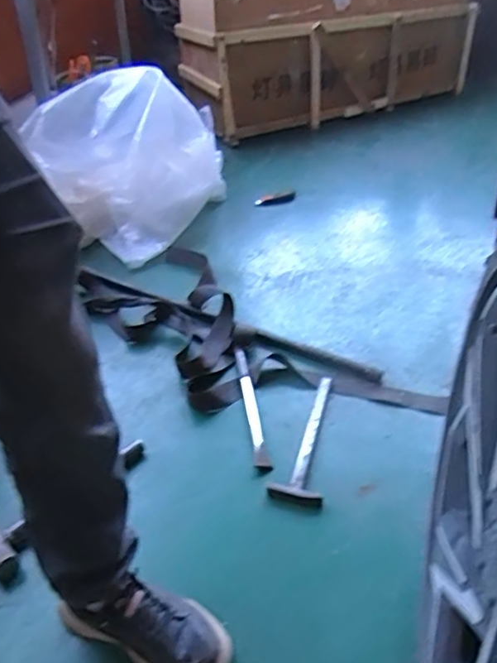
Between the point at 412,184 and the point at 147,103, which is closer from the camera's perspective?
the point at 147,103

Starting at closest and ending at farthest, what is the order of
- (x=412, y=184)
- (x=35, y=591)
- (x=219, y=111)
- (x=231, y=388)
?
1. (x=35, y=591)
2. (x=231, y=388)
3. (x=412, y=184)
4. (x=219, y=111)

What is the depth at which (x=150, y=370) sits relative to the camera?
49.93 inches

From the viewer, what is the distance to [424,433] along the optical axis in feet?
3.559

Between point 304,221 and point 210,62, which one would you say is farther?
point 210,62

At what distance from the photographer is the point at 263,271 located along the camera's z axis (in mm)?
1591

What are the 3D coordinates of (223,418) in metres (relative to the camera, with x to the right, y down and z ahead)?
(-0.049, 0.171, 1.123)

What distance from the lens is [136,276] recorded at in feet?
5.277

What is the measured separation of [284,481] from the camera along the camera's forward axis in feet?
3.297

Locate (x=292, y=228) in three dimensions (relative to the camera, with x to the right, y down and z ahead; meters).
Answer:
(0.139, -0.326, 1.830)

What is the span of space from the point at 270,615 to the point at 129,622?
8.43 inches

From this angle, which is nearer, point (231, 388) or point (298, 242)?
point (231, 388)

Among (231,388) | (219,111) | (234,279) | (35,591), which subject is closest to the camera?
(35,591)

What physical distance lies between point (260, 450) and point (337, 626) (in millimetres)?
337

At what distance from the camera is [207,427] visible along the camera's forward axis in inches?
44.18

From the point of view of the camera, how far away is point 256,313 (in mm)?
1428

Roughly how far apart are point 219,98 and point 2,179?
79.77 inches

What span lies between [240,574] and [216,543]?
0.069m

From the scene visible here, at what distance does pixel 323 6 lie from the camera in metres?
2.514

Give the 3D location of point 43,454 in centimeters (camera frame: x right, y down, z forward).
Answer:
(-22.4, 13.4, 62.3)

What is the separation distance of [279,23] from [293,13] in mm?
90

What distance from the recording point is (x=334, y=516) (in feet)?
3.129

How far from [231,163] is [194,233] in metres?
0.567
